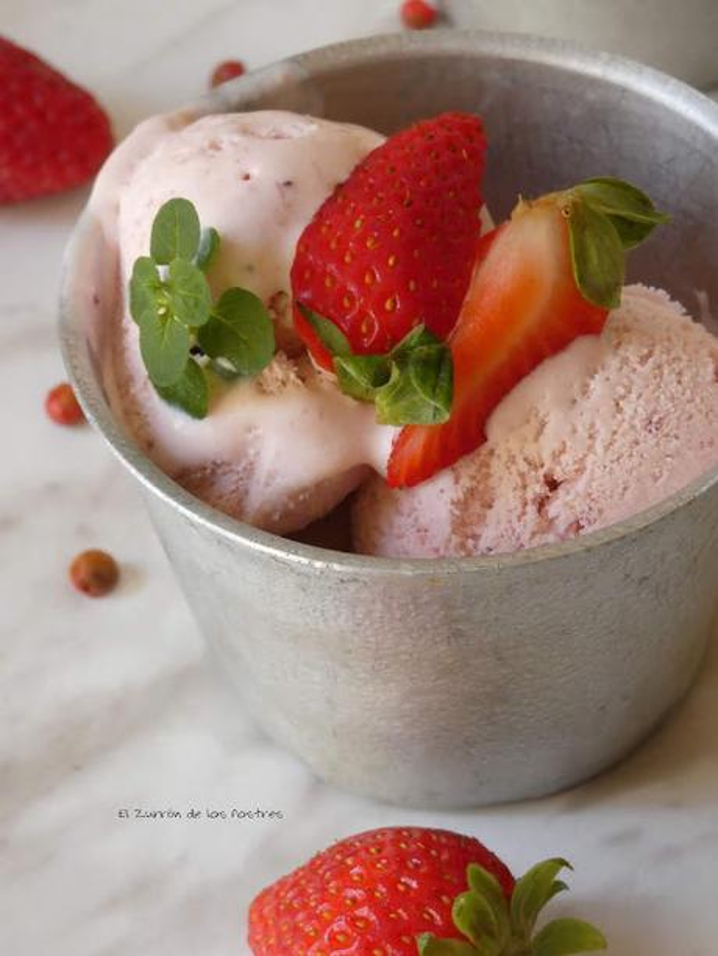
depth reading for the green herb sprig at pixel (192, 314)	27.3 centimetres
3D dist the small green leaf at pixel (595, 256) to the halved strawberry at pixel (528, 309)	1.0 centimetres
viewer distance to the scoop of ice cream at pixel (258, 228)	28.6 centimetres
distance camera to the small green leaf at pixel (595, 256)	27.3 centimetres
